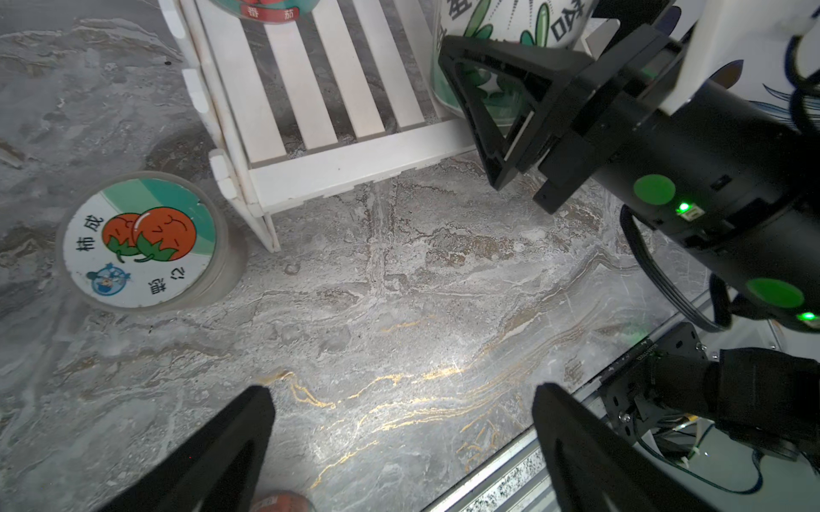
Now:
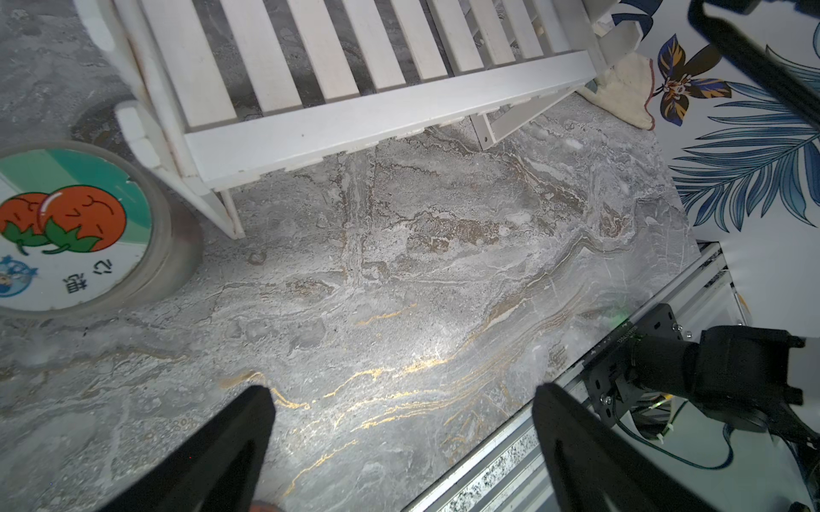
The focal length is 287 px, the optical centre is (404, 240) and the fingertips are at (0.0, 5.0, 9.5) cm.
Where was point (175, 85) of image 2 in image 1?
[241, 131]
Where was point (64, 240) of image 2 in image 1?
[150, 251]
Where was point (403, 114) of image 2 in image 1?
[422, 149]
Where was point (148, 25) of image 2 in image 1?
[221, 84]
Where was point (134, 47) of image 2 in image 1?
[215, 105]
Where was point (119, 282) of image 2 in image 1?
[189, 286]
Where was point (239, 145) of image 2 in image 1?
[289, 177]
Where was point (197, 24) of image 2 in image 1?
[257, 79]
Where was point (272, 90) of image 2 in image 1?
[314, 131]
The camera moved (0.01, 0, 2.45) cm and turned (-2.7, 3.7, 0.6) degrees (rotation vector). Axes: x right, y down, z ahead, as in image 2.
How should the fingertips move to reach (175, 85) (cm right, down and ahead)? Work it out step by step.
Same point in image 1: (241, 131)
Lens distortion: small
With the camera's turn undone = (241, 131) rotated by (2.7, -3.7, -0.6) degrees = (211, 112)
Shift in x = 211 − 175 = 36 px
Pixels from centre = 211 − 404 = -193 px
Depth = (focal length × move right − pixels from centre × move ahead) ÷ shift = (287 × 0.01 − (-193) × 2.45) ÷ 36 = (2.87 − (-472.85)) ÷ 36 = 475.72 ÷ 36 = 13.2 cm
Right of the camera ≈ -10.5 cm
Down from the camera ≈ -6.7 cm
From the fingertips = (right, down, depth) − fingertips = (-10.5, -6.7, 13.2) − (0.0, 5.0, 9.5) = (-10.5, -11.7, 3.7) cm
Between the fingers? no
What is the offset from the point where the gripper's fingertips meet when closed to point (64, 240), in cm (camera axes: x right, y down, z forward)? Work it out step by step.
Same point in image 1: (150, 251)
Lens distortion: small
With the camera's turn undone = (150, 251) rotated by (2.7, -3.7, -0.6) degrees = (115, 241)
Shift in x = 115 − 64 = 51 px
Pixels from centre = 115 − 404 = -289 px
Depth = (focal length × move right − pixels from centre × move ahead) ÷ shift = (287 × 0.01 − (-289) × 2.45) ÷ 51 = (2.87 − (-708.05)) ÷ 51 = 710.92 ÷ 51 = 13.9 cm
Right of the camera = (x − centre x) × depth ÷ focal length = (64 − 404) × 13.9 ÷ 287 = -16.5 cm
Down from the camera = (y − centre y) × depth ÷ focal length = (240 − 240) × 13.9 ÷ 287 = 0.0 cm
From the fingertips = (right, down, depth) − fingertips = (-16.5, 0.0, 13.9) − (0.0, 5.0, 9.5) = (-16.5, -5.0, 4.4) cm
Between the fingers? no
